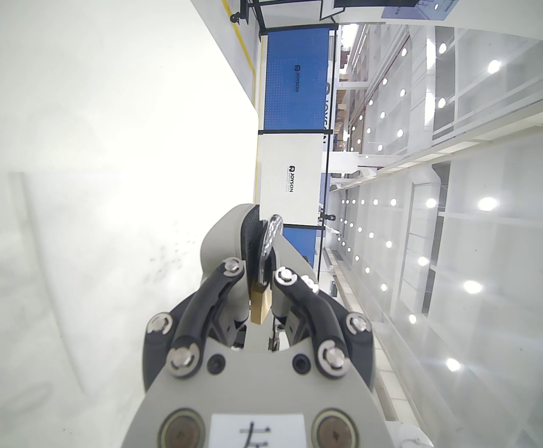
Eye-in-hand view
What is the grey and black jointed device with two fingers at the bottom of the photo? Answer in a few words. A robot gripper
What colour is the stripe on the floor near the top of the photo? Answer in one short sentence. The stripe is yellow.
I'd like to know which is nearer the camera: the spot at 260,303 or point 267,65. the spot at 260,303
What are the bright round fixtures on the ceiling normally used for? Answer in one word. Lighting
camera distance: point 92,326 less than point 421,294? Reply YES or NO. YES
